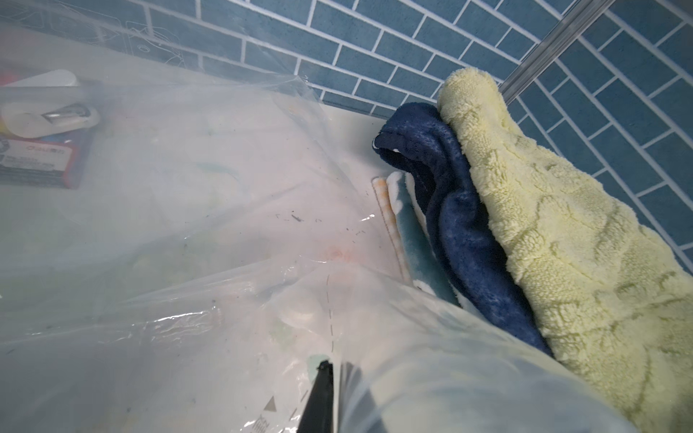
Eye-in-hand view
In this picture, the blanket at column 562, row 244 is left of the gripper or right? right
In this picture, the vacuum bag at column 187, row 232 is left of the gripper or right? left
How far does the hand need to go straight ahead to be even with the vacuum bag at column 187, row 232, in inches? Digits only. 6.5
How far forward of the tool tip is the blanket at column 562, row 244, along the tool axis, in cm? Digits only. 10.8
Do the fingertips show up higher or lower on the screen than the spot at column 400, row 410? higher
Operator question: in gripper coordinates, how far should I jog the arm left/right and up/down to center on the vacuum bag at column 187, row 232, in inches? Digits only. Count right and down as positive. -6.3, 1.1
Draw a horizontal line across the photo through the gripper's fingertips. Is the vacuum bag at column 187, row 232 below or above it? above
